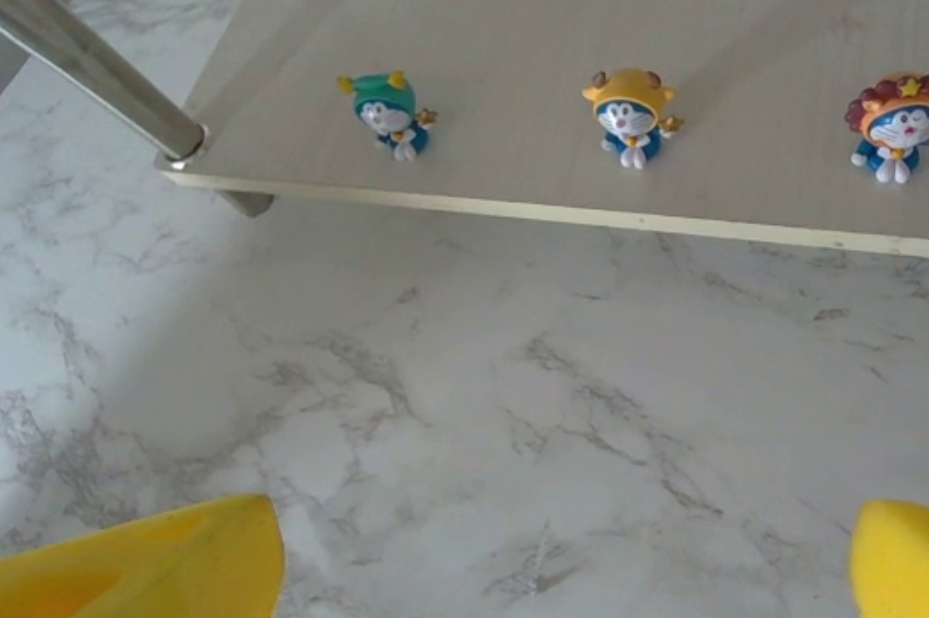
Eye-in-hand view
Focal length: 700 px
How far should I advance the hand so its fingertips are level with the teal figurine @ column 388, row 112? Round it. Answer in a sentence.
For the fingertips to be even with the teal figurine @ column 388, row 112, the arm must advance 26 centimetres.
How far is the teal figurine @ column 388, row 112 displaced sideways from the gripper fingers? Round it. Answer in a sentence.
In the left-right direction, the teal figurine @ column 388, row 112 is displaced from the claw by 8 centimetres left.
